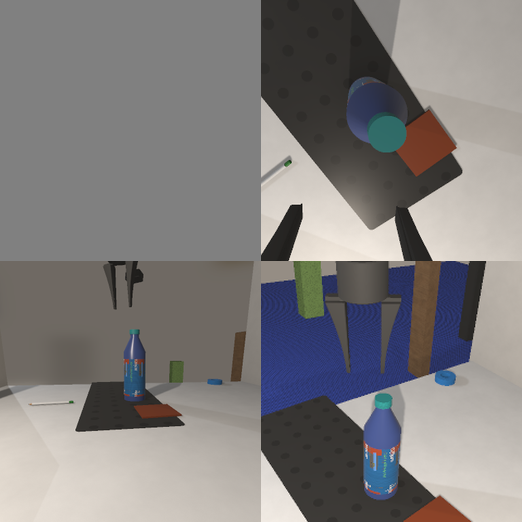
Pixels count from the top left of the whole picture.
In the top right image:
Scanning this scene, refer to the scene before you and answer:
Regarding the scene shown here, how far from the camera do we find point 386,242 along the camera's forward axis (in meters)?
0.47

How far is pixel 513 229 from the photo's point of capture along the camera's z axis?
1.691 ft

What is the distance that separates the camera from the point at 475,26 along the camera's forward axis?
360mm

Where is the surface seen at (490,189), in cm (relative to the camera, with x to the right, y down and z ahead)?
(19.3, 11.5, 47.3)

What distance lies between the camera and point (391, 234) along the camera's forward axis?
46.3cm

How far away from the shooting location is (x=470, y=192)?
0.47 metres

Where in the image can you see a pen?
(267, 179)

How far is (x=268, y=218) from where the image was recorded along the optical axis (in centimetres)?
39.7

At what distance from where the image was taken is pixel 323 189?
0.40 meters

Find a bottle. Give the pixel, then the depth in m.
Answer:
(382, 124), 0.158 m

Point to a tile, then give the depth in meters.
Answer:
(424, 143), 0.406 meters

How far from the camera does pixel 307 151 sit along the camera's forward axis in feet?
1.21
